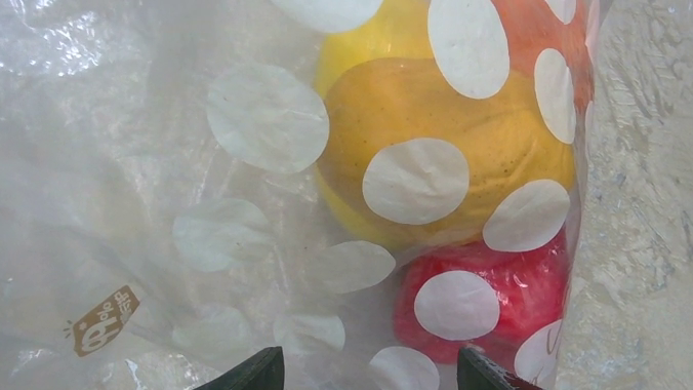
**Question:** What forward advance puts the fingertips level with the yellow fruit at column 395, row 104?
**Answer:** 0.024 metres ahead.

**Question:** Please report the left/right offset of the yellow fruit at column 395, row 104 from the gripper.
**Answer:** 0.007 metres right or so.

